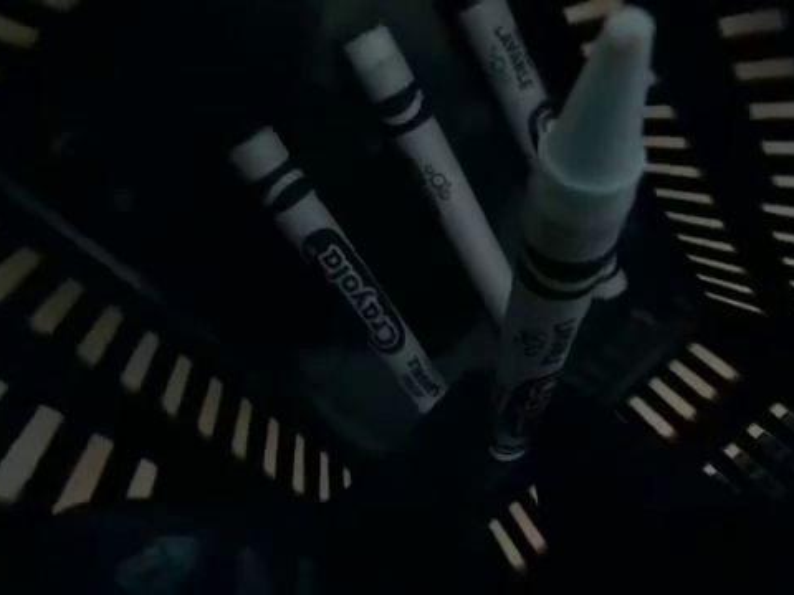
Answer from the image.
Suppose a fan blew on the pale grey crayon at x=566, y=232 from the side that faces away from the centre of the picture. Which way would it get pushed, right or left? left
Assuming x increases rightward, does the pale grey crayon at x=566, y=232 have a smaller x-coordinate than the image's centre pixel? no
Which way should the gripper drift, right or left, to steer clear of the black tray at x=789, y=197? left
